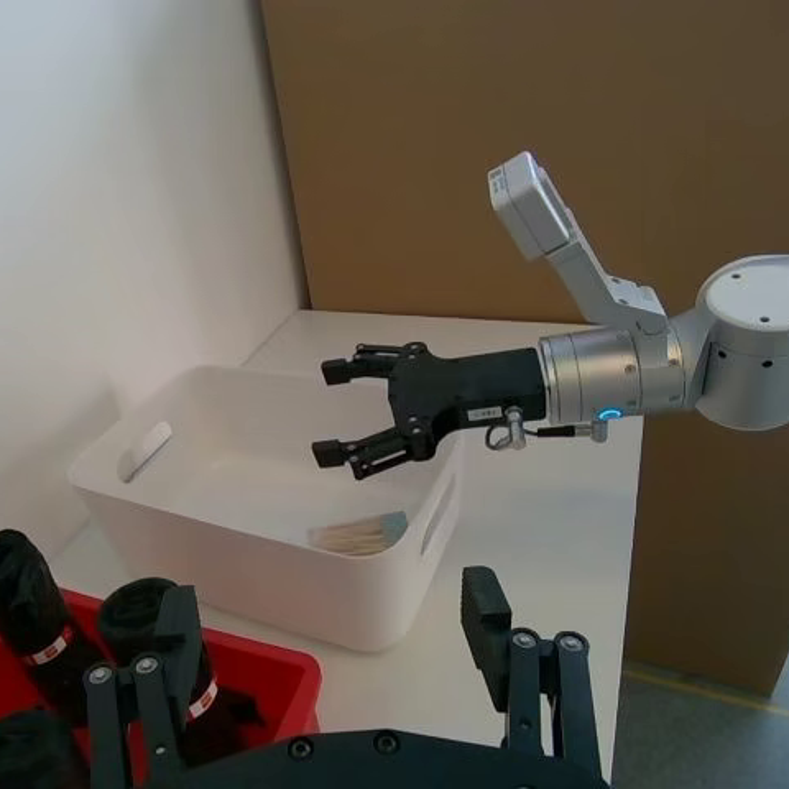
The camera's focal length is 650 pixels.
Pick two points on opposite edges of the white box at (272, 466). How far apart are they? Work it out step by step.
Real size ≈ 21.5 cm
Edge pixels: (227, 608), (301, 377)
Size in pixels = √((301 - 227)² + (608 - 377)²) = 243 px
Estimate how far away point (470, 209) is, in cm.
80.8
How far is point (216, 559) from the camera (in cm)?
48.4
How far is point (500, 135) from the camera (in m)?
0.75
